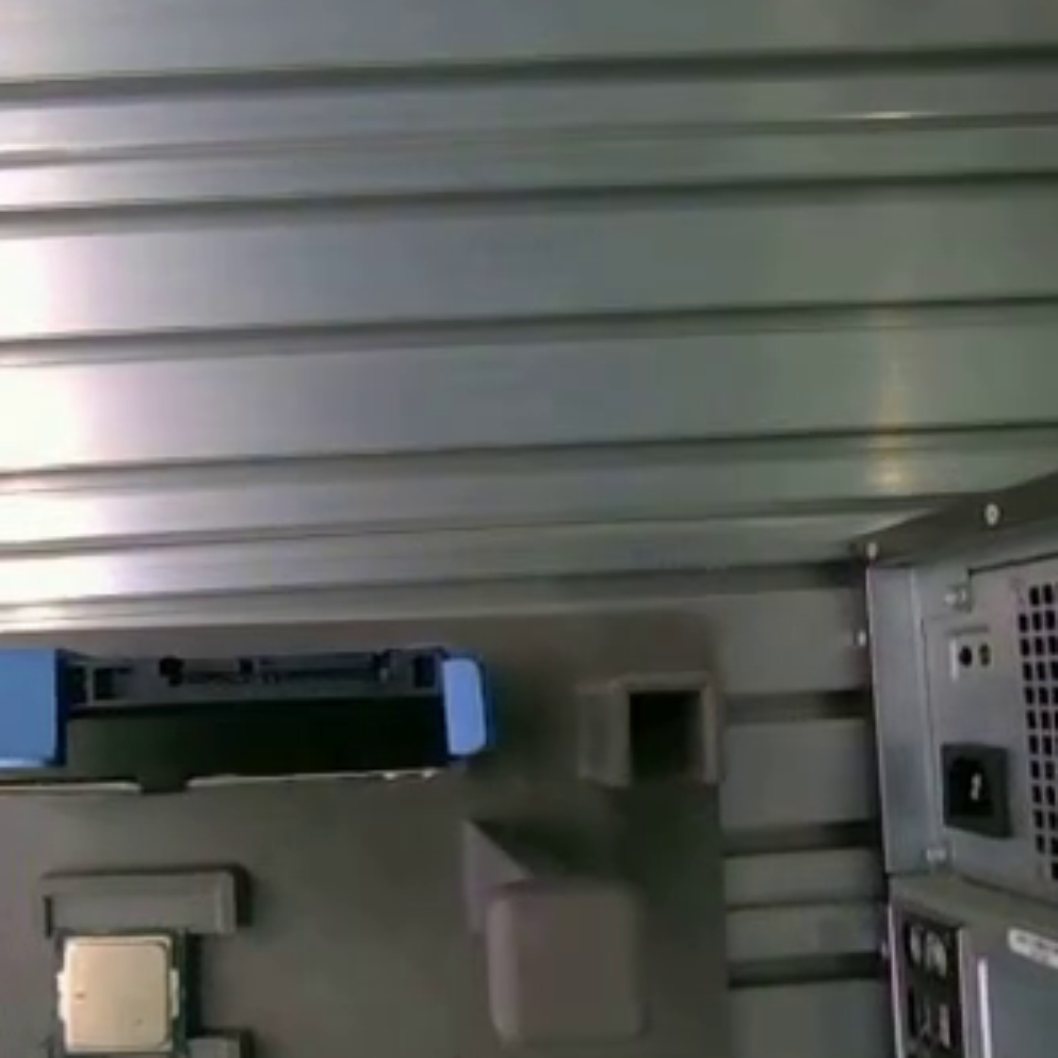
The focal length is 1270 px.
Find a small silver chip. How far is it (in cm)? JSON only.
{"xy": [119, 979], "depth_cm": 35.2}
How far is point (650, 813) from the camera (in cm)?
37.5
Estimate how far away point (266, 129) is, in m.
0.381
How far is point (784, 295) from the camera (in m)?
0.387
